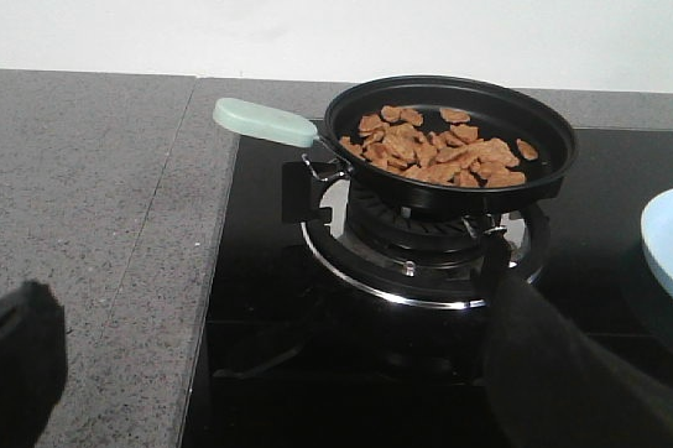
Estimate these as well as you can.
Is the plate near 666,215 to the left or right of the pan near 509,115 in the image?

right

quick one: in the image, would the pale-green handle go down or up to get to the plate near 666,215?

down

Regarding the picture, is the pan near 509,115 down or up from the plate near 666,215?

up

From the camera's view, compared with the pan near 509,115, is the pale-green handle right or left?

left

